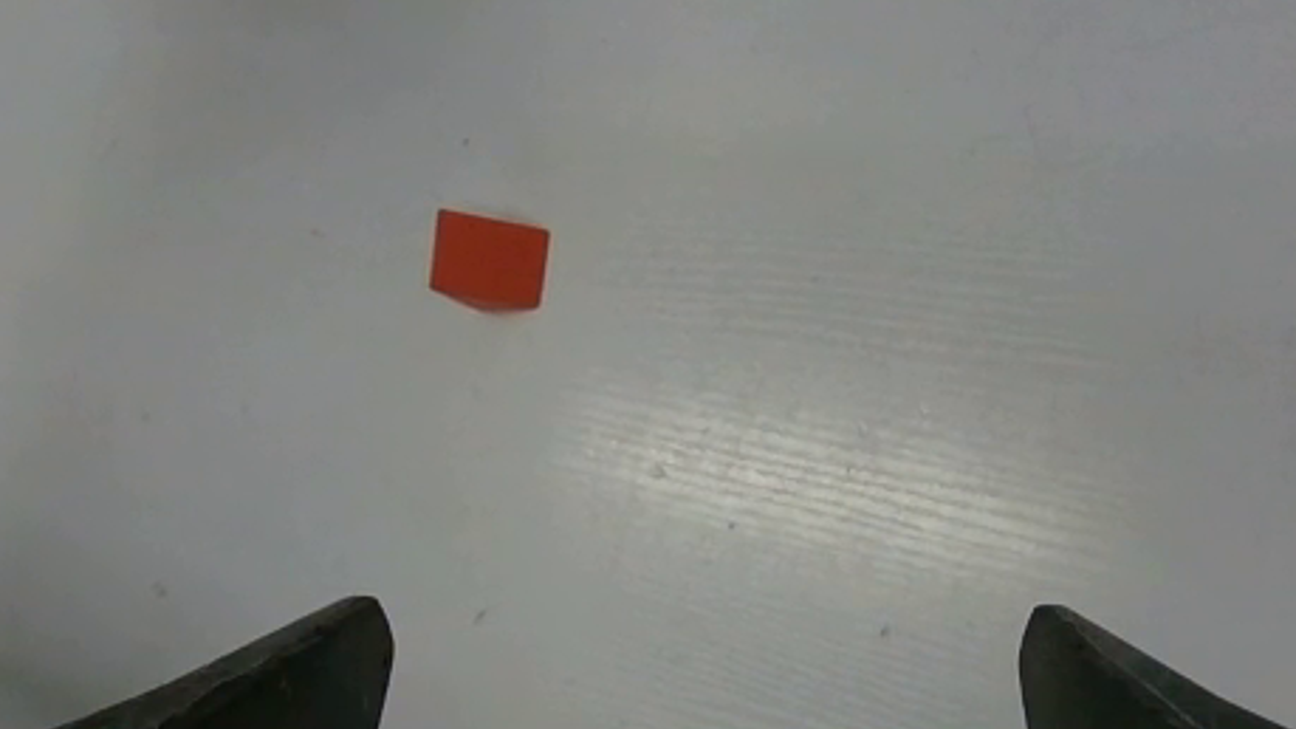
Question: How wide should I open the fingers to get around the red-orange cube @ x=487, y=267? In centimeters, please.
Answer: 4 cm

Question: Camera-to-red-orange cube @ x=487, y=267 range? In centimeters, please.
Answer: 38 cm

